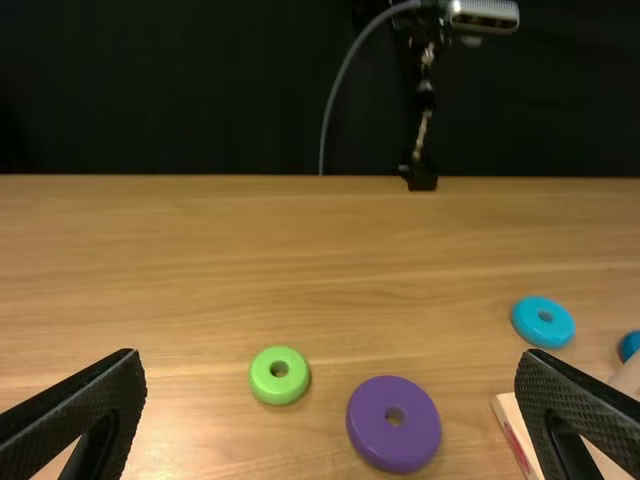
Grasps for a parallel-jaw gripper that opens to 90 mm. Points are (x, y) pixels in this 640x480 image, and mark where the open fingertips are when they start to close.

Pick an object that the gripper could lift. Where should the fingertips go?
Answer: [[504, 304], [579, 349]]

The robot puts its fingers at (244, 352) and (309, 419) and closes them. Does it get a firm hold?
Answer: Yes

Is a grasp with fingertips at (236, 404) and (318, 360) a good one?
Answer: Yes

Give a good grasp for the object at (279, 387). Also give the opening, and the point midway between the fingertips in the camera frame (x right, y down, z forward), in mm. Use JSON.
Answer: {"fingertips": [[236, 381], [319, 379]], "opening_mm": 74, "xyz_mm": [-40, 126, 346]}

